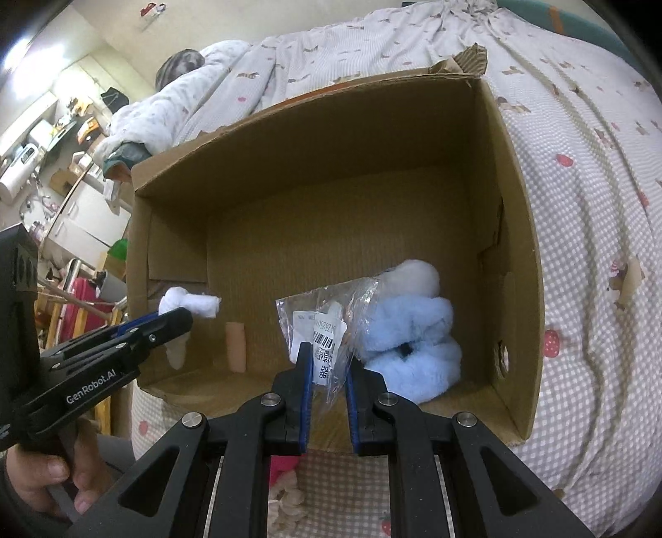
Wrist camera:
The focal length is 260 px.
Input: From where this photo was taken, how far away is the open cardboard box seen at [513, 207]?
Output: 0.092 metres
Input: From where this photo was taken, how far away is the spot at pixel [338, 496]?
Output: 0.154 metres
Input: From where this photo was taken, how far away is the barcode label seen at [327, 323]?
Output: 0.126 metres
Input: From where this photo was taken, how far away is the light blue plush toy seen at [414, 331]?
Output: 0.149 metres
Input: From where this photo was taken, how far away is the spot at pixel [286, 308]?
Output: 0.141 metres
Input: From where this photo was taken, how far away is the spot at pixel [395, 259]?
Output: 0.196 metres
